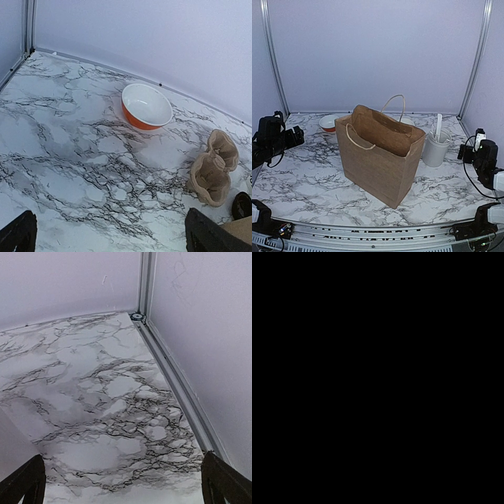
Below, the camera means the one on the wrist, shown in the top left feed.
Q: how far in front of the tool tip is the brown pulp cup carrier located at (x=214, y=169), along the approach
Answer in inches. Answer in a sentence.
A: The gripper's remaining advance to be level with the brown pulp cup carrier located at (x=214, y=169) is 8 in.
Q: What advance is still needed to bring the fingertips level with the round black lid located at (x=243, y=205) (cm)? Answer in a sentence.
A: Along the tool axis, the round black lid located at (x=243, y=205) sits beyond the tool tip by 16 cm.
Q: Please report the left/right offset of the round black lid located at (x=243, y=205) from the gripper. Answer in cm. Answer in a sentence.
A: Measured sideways from the fingers, the position of the round black lid located at (x=243, y=205) is 34 cm to the right.
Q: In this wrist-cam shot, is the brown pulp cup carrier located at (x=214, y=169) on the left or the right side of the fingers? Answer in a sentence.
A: Compared with the jaws, the brown pulp cup carrier located at (x=214, y=169) is off to the right.
